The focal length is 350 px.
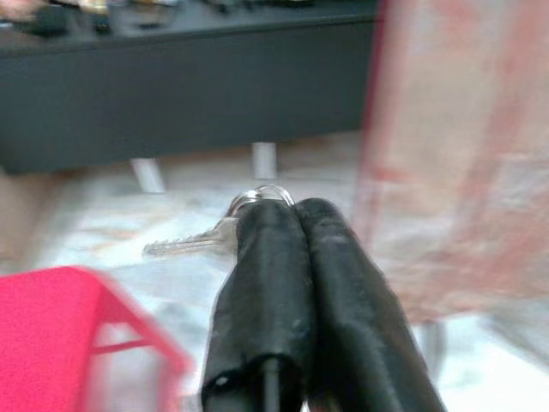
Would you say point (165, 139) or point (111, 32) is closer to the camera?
point (111, 32)

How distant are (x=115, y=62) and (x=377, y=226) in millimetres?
743

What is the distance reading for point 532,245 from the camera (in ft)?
1.757

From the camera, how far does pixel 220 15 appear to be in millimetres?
873

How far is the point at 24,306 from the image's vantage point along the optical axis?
0.402 metres

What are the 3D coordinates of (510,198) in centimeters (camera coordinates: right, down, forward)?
(31.3, -0.1, 44.8)

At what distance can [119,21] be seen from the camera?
861 millimetres

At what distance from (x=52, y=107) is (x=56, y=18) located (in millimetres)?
209

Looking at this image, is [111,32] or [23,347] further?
[111,32]

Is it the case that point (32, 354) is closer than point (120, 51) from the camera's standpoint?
Yes

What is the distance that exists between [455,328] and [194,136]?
0.851 meters

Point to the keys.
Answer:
[202,238]

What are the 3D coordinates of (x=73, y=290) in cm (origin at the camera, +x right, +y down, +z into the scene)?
(-24.5, 11.2, 41.7)

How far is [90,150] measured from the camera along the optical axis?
0.940 metres

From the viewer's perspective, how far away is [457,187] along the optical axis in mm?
412

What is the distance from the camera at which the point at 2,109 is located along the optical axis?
0.846 m

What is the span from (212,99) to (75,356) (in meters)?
0.694

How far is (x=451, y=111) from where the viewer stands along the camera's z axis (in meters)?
0.340
